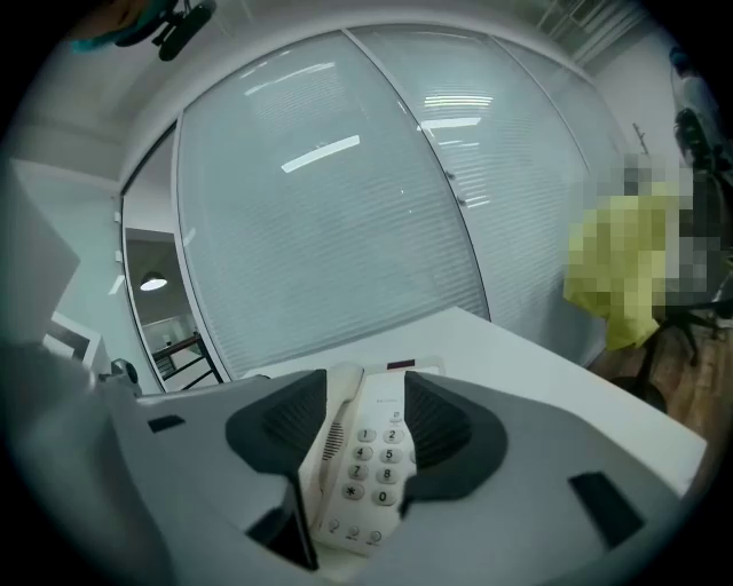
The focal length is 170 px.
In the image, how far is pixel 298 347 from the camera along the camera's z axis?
1.885 feet

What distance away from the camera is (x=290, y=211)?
519mm

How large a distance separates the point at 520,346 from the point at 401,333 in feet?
0.994

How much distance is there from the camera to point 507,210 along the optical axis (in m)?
0.495

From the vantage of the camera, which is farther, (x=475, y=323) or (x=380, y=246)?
(x=380, y=246)

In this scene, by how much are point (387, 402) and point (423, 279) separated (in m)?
0.425

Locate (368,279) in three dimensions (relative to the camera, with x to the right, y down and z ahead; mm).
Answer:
(3, -30, 543)

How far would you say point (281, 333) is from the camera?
0.571 m

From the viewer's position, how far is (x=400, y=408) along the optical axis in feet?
0.536

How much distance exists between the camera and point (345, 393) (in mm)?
182

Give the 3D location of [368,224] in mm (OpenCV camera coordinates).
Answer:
(3, -202, 521)

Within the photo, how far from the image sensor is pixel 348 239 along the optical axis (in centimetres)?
52.8

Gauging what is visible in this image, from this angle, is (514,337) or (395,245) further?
(395,245)

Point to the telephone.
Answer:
(367,469)

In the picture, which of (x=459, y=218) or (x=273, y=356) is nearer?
(x=459, y=218)

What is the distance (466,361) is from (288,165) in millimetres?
754

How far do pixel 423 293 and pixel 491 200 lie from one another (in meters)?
0.420

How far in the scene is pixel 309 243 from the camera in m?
0.532
